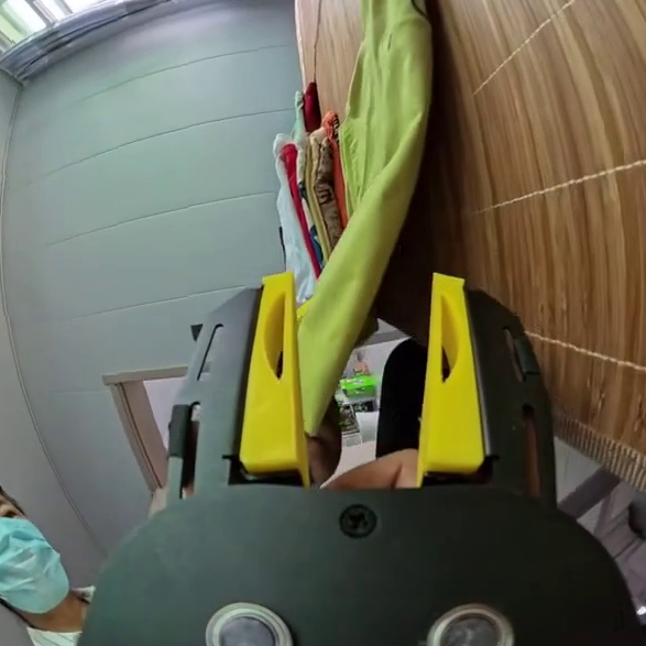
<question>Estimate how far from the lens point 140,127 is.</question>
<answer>1.467m</answer>
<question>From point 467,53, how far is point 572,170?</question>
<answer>0.107m</answer>
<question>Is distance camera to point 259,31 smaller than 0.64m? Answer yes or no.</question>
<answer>no</answer>
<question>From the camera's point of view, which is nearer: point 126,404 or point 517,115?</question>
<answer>point 517,115</answer>
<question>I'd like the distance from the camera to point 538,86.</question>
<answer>0.084m</answer>
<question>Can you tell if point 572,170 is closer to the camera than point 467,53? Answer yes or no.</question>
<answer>yes</answer>
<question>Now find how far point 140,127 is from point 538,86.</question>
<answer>2.131m</answer>
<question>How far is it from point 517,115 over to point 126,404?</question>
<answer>2.309m</answer>
